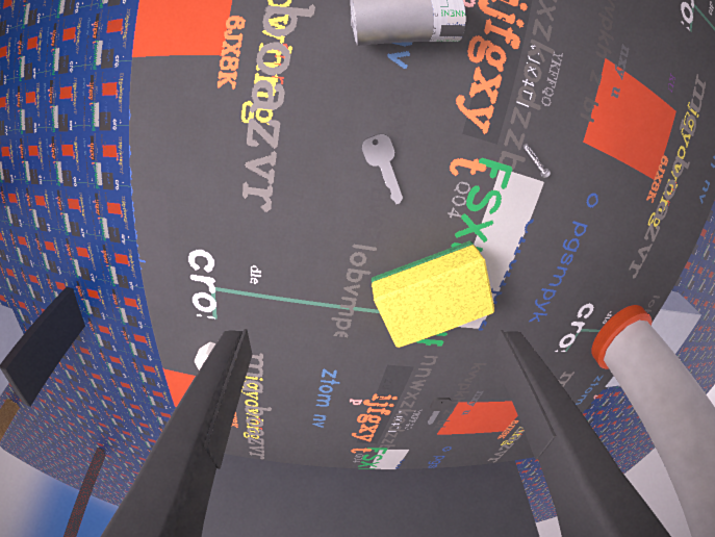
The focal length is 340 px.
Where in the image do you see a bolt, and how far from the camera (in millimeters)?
[537,161], 213 millimeters

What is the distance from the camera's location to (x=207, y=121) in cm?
19.4

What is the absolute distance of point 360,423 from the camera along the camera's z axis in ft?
1.220

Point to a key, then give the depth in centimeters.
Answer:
[383, 159], 21.3 centimeters

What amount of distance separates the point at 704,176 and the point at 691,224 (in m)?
0.059

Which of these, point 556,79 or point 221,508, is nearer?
point 556,79

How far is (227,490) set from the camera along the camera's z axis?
433 mm

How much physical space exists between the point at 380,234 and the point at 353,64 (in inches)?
4.78

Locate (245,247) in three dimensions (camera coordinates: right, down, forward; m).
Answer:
(-0.085, -0.016, 0.245)

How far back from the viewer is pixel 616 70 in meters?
0.176

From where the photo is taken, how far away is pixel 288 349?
0.301 meters

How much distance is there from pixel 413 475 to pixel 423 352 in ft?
1.202

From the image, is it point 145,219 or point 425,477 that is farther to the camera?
point 425,477

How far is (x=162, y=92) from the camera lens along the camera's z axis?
7.04 inches

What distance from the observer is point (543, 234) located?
251 millimetres

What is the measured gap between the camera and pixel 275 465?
1.627 ft

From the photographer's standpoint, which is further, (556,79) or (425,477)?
(425,477)

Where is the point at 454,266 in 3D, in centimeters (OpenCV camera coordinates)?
(6.9, -0.1, 23.2)

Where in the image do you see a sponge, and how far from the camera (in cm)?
(434, 293), 23.8 cm

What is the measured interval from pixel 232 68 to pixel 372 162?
4.41 inches

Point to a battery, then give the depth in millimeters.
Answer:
(407, 16), 141 millimeters
